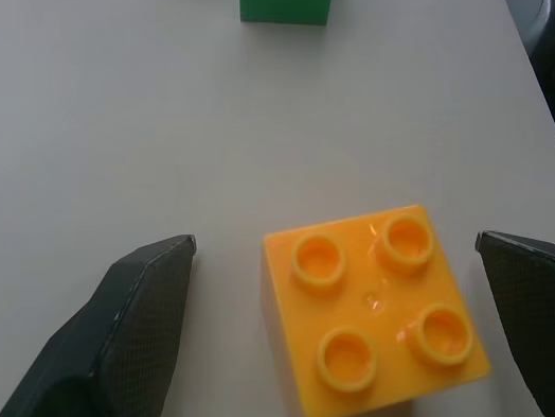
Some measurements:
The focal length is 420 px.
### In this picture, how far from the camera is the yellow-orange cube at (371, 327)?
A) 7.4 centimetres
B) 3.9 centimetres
A

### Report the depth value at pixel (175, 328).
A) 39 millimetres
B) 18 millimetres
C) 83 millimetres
C

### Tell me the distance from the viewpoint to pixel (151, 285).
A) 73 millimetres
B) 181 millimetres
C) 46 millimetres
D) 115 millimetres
A

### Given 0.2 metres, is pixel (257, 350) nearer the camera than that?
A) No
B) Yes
B

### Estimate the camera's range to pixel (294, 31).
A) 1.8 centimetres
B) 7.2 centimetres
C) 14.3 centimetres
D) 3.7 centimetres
C

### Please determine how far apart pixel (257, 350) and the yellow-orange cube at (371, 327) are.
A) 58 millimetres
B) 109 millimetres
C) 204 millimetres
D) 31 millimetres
D

